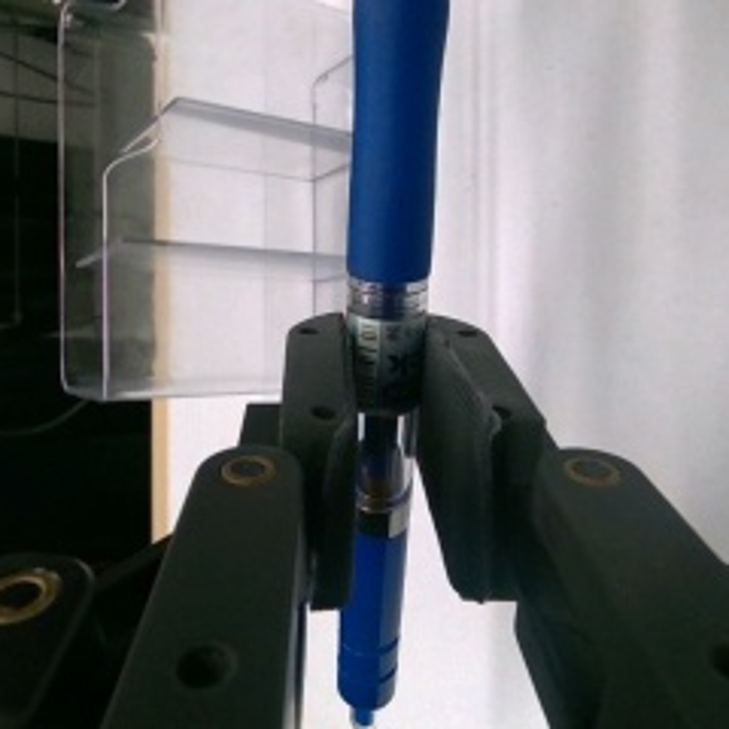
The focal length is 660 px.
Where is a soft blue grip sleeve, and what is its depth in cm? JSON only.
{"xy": [393, 47], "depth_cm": 7.5}
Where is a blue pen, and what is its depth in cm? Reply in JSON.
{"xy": [402, 241], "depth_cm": 8.6}
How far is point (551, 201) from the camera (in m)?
0.178
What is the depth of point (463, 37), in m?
0.204
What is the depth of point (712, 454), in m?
0.142
